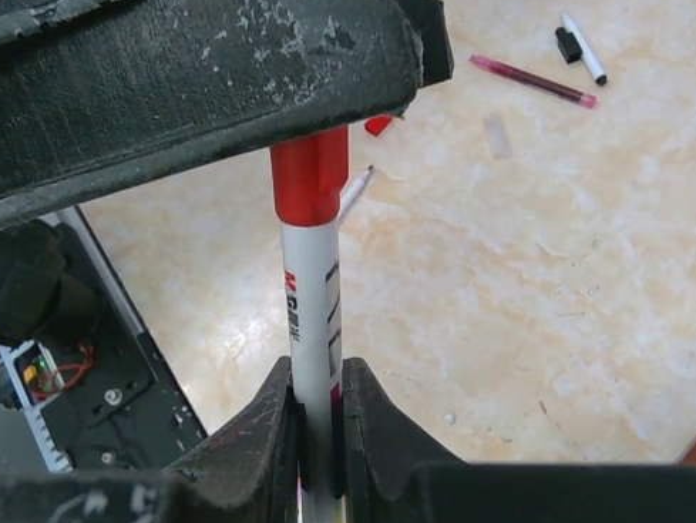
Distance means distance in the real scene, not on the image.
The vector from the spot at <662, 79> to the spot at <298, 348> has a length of 0.487 m.
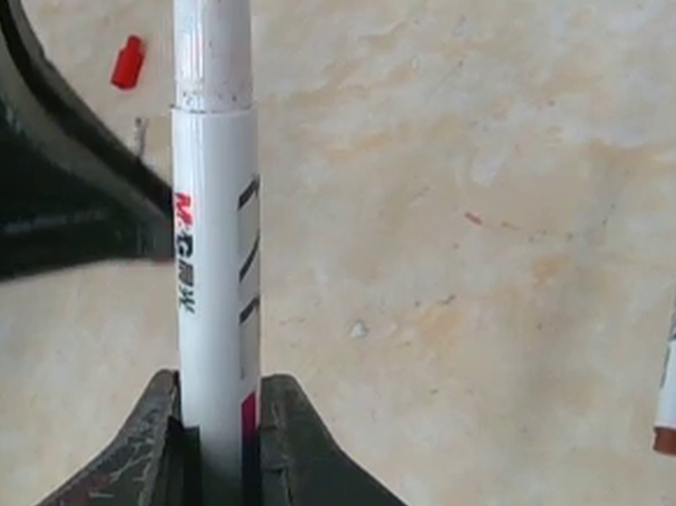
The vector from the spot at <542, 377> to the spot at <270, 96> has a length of 0.223 m.
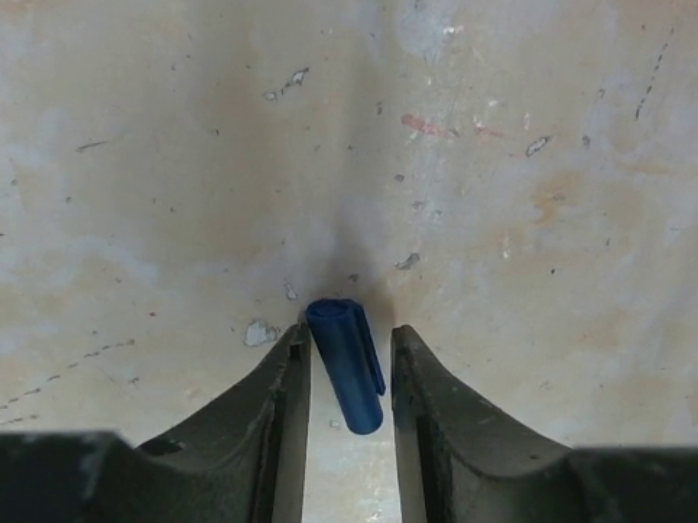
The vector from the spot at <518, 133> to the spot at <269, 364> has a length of 0.080 m.
